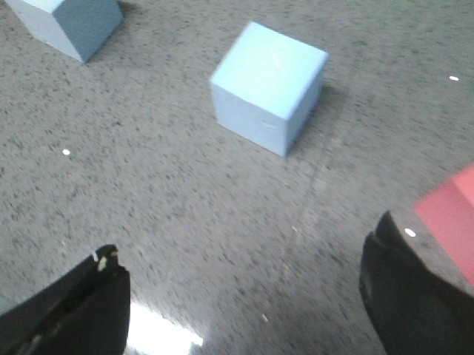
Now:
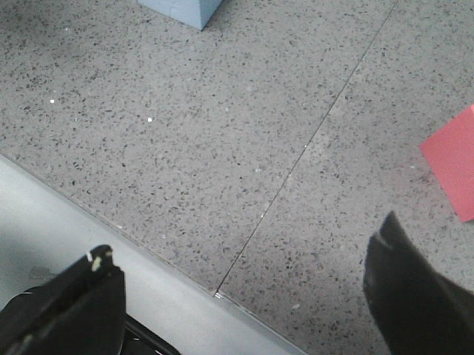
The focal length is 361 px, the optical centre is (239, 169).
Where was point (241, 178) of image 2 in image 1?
[235, 278]
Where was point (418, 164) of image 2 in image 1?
[416, 229]
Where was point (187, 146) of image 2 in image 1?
[176, 251]
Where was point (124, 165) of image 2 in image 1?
hidden
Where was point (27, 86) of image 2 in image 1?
[10, 217]
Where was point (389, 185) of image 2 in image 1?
hidden
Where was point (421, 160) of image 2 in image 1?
[418, 224]
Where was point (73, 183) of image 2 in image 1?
hidden
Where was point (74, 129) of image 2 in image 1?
[61, 255]
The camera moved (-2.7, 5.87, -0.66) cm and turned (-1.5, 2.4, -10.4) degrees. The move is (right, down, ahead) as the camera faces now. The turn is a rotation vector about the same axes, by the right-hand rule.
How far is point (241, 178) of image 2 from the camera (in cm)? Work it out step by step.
In image 1: (235, 278)
Lens distortion: small
With the camera's turn undone = (235, 278) rotated by (1.5, -2.4, 10.4) degrees = (201, 264)
Parallax in y = 264 - 178 = 86 px
Pixels from centre = 264 - 169 = 95 px
Depth = (focal length × move down - pixels from centre × move ahead) / parallax = (361 × 5.87 - 95 × (-0.66)) / 86 = (2119.07 - (-62.7)) / 86 = 2181.77 / 86 = 25.4 cm
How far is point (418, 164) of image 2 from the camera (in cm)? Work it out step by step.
In image 1: (416, 229)
Lens distortion: small
With the camera's turn undone = (416, 229) rotated by (1.5, -2.4, 10.4) degrees = (384, 247)
Parallax in y = 247 - 164 = 83 px
Pixels from centre = 247 - 169 = 78 px
Depth = (focal length × move down - pixels from centre × move ahead) / parallax = (361 × 5.87 - 78 × (-0.66)) / 83 = (2119.07 - (-51.48)) / 83 = 2170.55 / 83 = 26.2 cm
